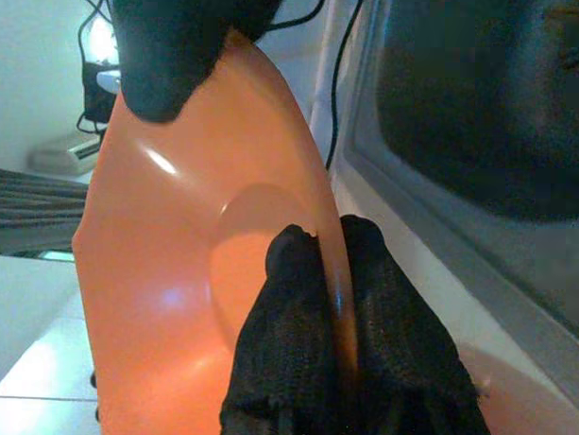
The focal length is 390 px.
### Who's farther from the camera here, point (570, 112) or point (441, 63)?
Point (441, 63).

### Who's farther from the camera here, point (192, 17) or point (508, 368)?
Point (508, 368).

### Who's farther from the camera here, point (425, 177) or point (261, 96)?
Point (425, 177).

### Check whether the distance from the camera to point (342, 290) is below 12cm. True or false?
True.

